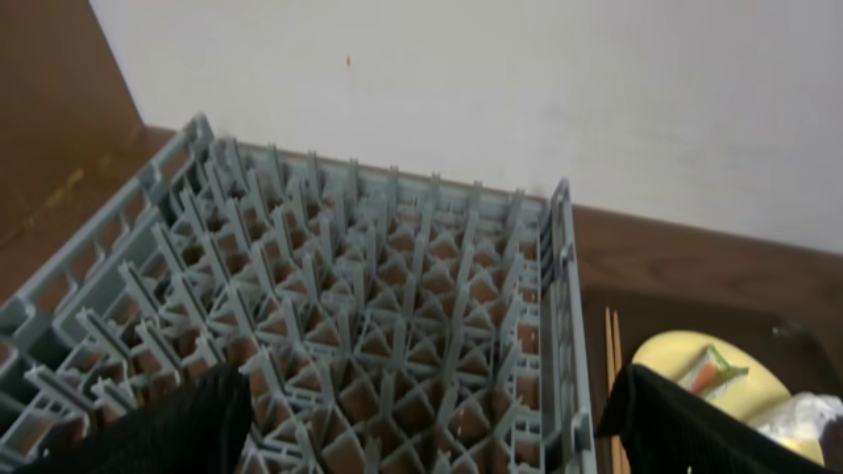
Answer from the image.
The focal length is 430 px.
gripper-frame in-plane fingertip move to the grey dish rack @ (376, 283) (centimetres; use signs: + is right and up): [-5.8, -20.1]
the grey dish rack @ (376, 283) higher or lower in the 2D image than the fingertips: higher
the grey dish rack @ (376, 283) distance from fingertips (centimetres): 41.8
